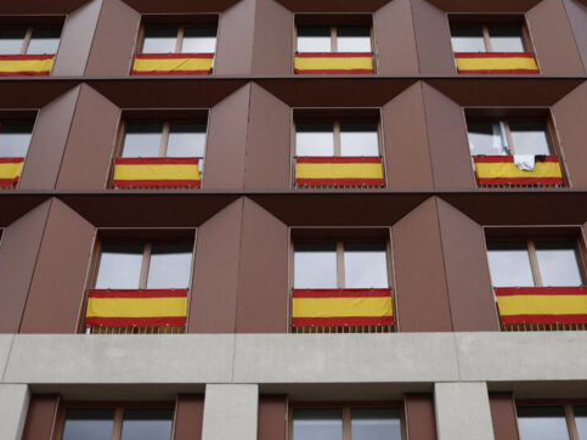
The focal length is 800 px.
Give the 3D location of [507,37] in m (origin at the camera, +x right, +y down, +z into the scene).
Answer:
(5.91, -5.05, 21.62)

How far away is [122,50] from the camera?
2070 centimetres

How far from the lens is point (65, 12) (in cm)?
2185

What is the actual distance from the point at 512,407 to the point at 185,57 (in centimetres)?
1179

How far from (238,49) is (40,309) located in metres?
8.19

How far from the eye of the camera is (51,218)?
17425 mm

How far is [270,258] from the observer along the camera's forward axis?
1688 centimetres

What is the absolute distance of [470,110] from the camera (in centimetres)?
1976

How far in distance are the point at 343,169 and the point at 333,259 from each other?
2221mm

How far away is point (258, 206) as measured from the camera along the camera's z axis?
17.6 metres

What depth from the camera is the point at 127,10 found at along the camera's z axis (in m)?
21.6

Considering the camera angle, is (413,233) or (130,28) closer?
(413,233)

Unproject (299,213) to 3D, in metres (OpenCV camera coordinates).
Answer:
(0.14, -0.16, 17.63)

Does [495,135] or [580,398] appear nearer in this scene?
[580,398]

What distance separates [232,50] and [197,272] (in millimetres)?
6536

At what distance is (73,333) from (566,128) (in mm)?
12047

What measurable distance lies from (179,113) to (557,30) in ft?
33.0

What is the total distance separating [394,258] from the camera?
56.1 feet

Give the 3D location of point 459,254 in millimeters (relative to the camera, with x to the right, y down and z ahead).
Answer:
(3482, 711, 16761)

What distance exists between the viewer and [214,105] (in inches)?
777

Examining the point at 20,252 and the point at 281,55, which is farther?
the point at 281,55
